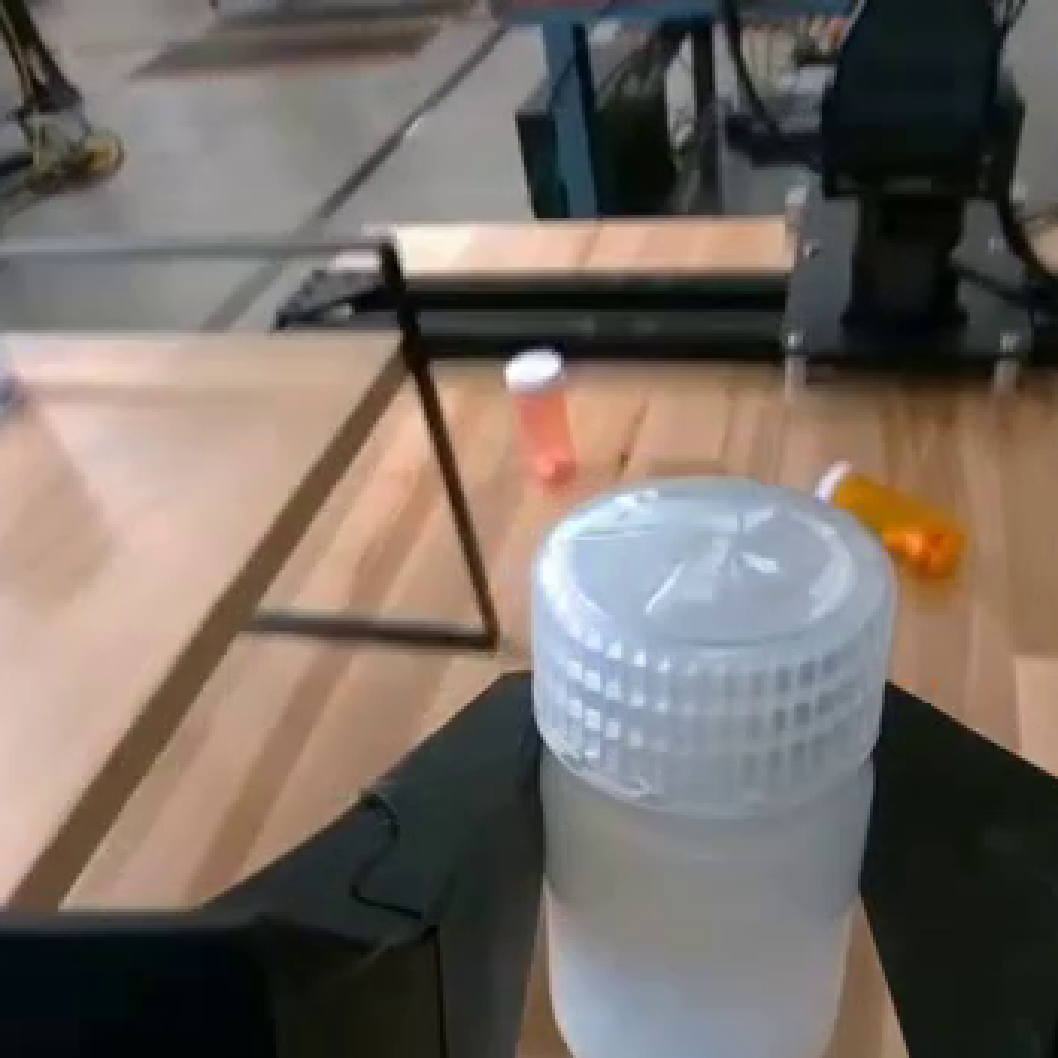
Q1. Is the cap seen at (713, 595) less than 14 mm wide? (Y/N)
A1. N

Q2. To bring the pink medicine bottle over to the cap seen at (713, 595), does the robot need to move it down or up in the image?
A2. down

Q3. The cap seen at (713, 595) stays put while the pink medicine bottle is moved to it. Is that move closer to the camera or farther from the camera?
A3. closer

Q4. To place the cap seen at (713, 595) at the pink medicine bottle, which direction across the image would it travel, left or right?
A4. left

